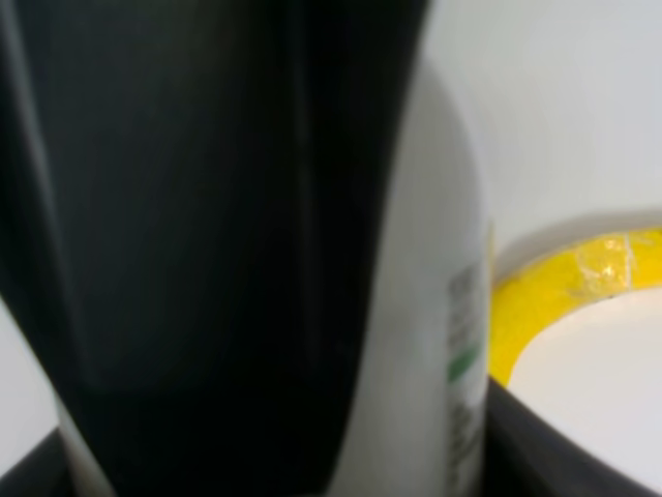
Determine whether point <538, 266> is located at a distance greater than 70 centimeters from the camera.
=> No
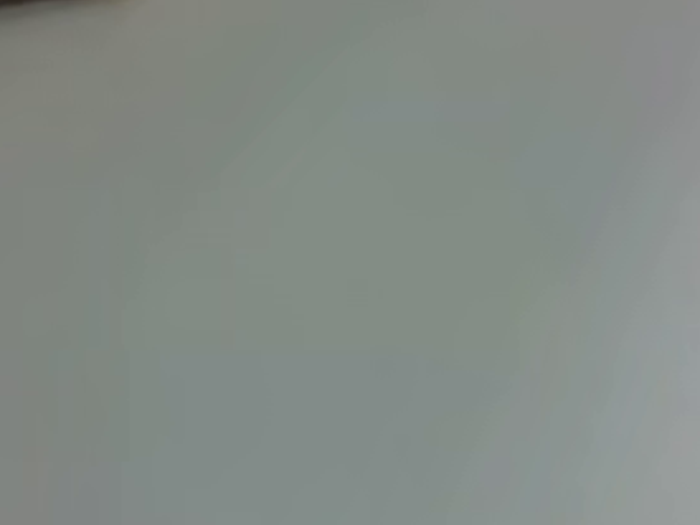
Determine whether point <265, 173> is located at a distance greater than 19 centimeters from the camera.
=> Yes
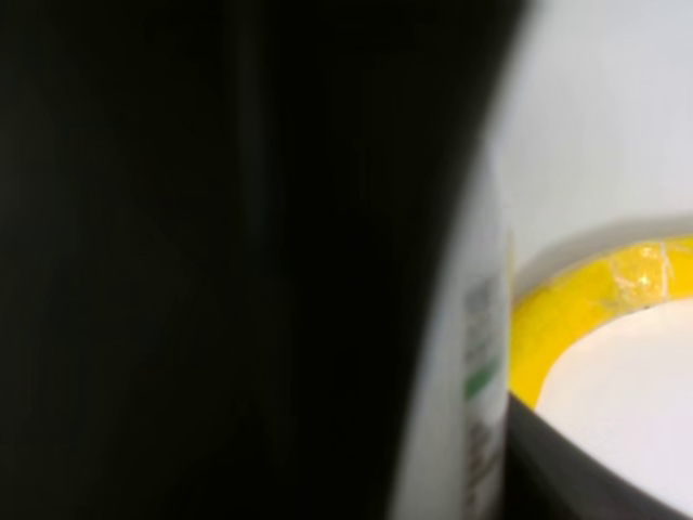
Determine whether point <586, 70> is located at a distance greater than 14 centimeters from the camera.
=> Yes
